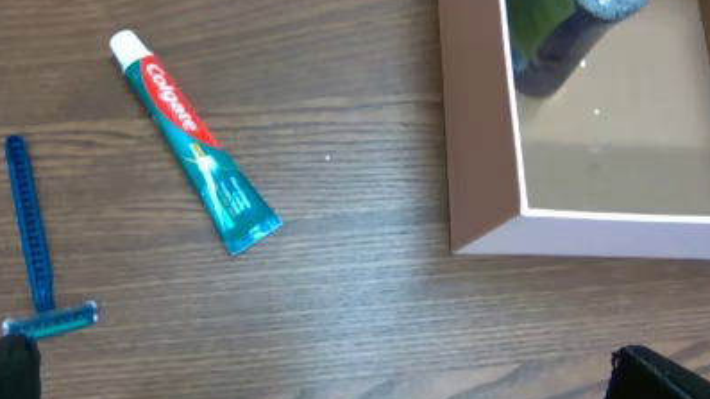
Sweeping sideways from the photo's centre, which direction gets you to the toothpaste tube before you hit the edge, right or left? -> left
In the camera image, which side of the toothpaste tube, right or left, is the one farther from the gripper? -> left
